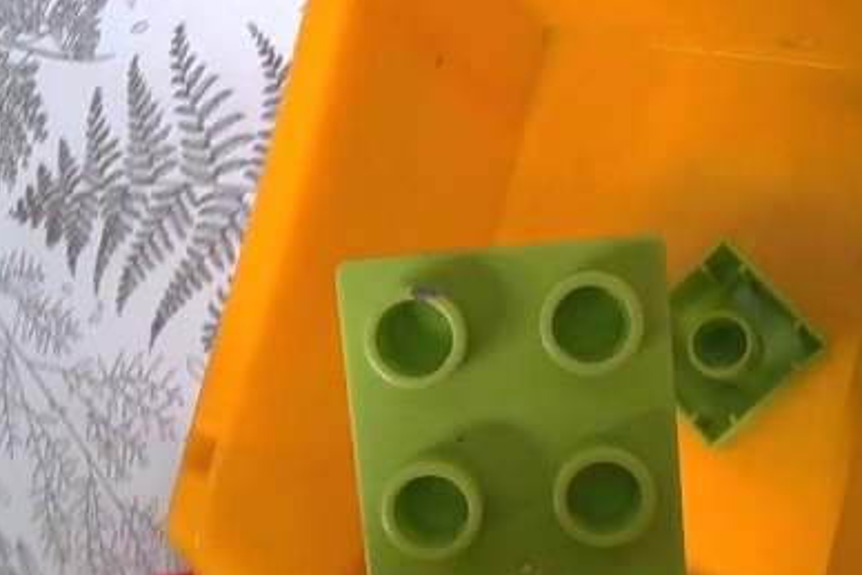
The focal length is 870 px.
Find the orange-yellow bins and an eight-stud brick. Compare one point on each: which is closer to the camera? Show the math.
Orange-yellow bins: at (416, 147), depth: about 18.0 cm
Eight-stud brick: at (520, 500), depth: about 8.3 cm
Depths: 8.3 < 18.0
Closer to the camera: eight-stud brick
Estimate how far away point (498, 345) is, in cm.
8.2
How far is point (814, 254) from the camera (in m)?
0.191
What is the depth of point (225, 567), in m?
0.161
